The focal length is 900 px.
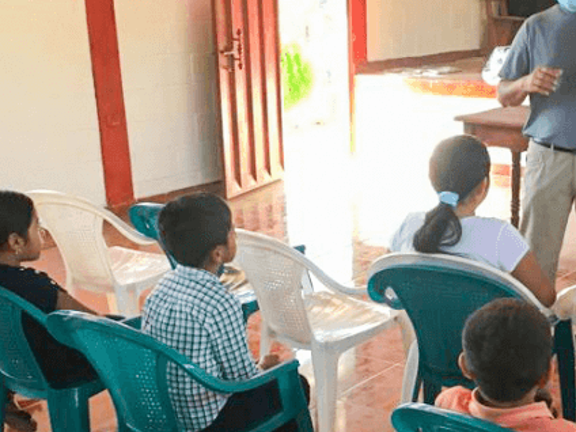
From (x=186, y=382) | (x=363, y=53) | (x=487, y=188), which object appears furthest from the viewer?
(x=363, y=53)

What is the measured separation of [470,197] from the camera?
7.61 feet

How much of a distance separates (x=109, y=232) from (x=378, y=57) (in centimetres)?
299

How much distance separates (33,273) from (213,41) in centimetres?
392

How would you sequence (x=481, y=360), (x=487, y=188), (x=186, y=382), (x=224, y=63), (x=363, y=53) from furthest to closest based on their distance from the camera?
1. (x=363, y=53)
2. (x=224, y=63)
3. (x=487, y=188)
4. (x=186, y=382)
5. (x=481, y=360)

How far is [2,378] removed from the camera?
2493mm

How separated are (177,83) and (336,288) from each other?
3.76 metres

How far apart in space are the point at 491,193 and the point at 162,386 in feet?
14.7

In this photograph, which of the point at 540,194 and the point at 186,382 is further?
the point at 540,194

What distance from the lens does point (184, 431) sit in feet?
6.71

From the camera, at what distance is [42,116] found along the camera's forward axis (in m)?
5.30

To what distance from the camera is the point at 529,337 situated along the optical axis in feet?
4.79

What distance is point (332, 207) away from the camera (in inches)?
228

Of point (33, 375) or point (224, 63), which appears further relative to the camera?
point (224, 63)

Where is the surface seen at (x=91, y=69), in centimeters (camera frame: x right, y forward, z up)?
(-117, 550, 87)

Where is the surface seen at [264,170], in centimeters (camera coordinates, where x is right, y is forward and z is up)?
(-17, 644, 32)

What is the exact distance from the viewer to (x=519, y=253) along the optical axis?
226 cm

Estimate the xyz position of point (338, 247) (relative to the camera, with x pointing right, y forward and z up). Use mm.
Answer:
(278, 4902, -173)

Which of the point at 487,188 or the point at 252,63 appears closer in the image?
the point at 487,188

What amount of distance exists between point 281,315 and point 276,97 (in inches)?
159

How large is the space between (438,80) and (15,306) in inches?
198

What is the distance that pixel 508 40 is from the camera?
333 inches

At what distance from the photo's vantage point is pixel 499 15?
28.2ft
